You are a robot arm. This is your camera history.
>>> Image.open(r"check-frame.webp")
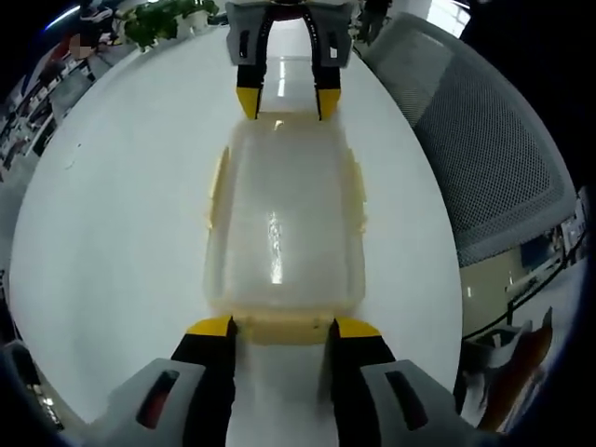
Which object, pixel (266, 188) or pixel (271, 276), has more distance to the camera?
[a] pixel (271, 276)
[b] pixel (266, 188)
b
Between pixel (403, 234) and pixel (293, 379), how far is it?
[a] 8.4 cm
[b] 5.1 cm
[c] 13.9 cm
c
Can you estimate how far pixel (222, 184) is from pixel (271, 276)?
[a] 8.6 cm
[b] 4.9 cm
a
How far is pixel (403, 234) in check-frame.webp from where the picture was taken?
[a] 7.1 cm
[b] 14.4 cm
b
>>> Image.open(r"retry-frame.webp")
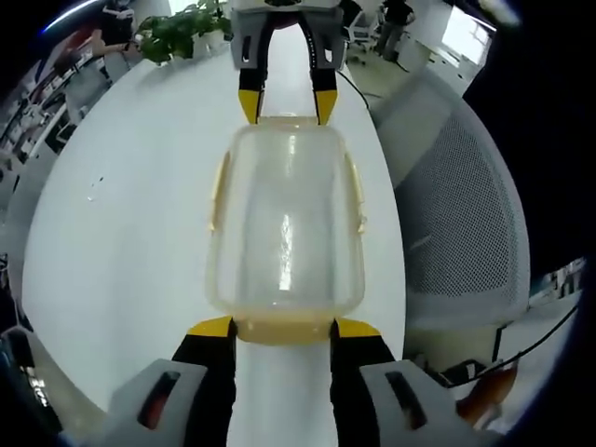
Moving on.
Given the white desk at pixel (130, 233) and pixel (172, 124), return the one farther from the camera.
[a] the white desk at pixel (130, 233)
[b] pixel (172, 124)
b
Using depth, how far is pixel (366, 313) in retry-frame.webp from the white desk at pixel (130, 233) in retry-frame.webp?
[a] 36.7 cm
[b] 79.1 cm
a
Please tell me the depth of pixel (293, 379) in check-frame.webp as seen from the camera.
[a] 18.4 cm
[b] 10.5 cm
b
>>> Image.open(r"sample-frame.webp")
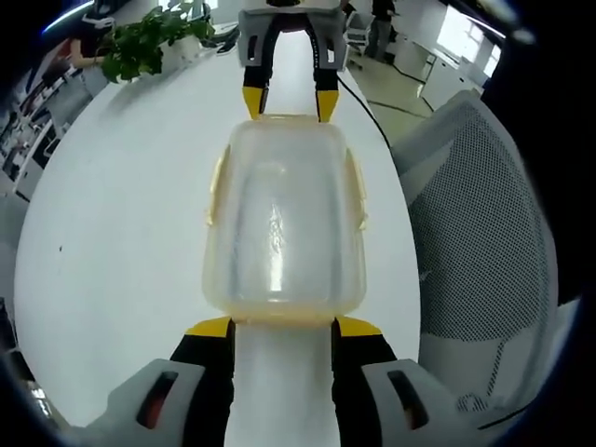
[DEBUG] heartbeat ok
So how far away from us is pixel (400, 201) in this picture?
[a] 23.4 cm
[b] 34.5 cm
a
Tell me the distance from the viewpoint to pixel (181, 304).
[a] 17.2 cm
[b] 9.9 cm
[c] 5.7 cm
a
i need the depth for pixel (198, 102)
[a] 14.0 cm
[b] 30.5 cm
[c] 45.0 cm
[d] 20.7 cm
b
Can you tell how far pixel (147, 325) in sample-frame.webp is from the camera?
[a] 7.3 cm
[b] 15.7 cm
b
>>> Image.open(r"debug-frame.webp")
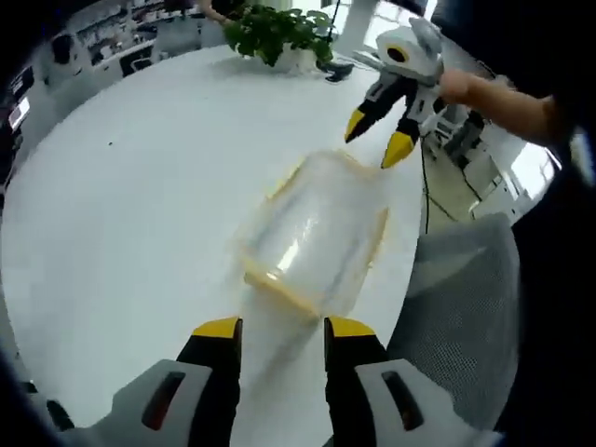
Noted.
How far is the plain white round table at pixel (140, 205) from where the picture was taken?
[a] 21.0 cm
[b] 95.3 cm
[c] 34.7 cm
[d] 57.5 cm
a
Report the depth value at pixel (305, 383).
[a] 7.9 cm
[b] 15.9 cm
b
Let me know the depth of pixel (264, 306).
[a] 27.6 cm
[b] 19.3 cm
b
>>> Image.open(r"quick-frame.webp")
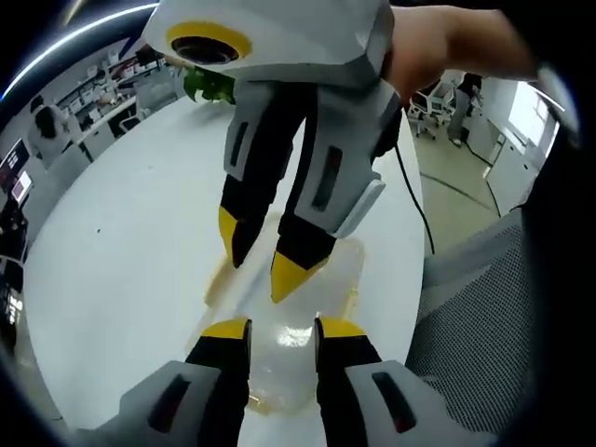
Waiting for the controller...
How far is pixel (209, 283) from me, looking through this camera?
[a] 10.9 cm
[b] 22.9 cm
b
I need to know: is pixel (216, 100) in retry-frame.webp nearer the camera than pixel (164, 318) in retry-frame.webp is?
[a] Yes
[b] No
b
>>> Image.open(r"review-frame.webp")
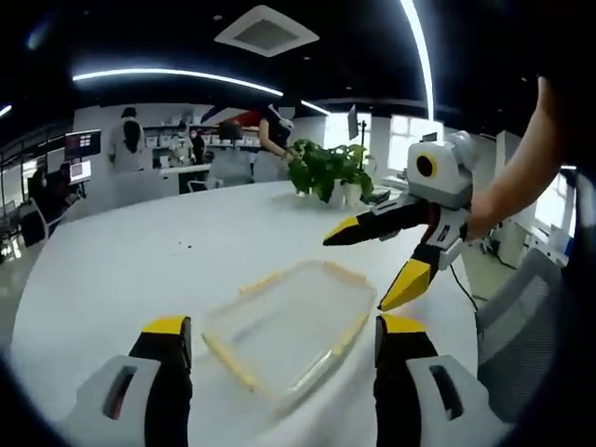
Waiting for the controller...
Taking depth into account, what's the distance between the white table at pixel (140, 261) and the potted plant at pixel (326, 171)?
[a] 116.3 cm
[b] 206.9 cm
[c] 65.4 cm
c
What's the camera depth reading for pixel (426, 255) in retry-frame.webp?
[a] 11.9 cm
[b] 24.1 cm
b
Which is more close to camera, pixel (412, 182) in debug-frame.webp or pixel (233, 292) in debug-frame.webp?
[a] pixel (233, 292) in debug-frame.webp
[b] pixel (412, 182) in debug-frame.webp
a
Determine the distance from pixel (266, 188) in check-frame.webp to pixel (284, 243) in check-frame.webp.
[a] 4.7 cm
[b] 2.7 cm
a
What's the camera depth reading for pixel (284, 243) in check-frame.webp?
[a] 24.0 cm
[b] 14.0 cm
b
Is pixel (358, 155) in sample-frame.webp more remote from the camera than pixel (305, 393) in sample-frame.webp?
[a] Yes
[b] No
a
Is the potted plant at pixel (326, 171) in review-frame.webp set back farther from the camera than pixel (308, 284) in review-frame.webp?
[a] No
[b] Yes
b
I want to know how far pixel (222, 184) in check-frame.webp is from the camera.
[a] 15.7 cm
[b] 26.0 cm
a
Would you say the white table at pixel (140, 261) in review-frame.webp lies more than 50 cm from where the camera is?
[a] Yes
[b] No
b
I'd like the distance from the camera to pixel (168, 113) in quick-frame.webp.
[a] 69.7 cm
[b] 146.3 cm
a
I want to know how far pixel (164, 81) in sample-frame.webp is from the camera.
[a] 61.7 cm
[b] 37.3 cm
b
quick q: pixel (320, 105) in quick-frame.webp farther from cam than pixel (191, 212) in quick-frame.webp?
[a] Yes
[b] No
b
